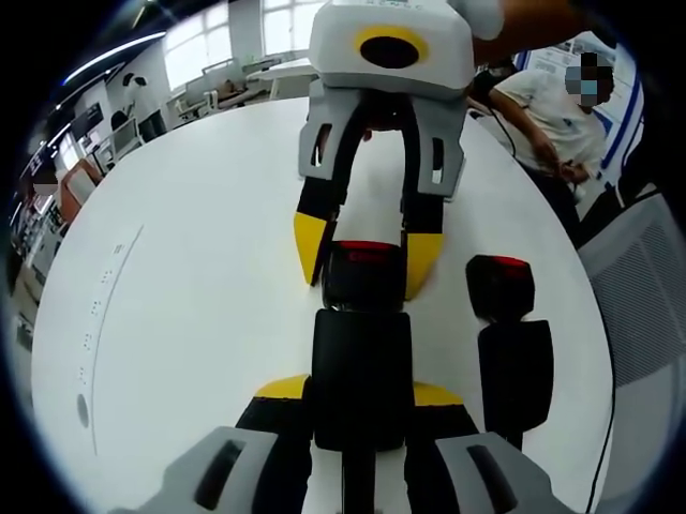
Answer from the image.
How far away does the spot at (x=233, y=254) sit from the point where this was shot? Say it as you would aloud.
one hundred sixty-eight millimetres
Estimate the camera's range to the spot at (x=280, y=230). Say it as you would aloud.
one hundred eighty-two millimetres
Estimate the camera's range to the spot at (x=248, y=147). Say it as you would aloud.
two hundred seventy-three millimetres
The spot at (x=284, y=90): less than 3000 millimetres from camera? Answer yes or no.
yes
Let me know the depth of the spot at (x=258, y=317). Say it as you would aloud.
one hundred forty-two millimetres
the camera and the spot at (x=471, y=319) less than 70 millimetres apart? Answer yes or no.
no
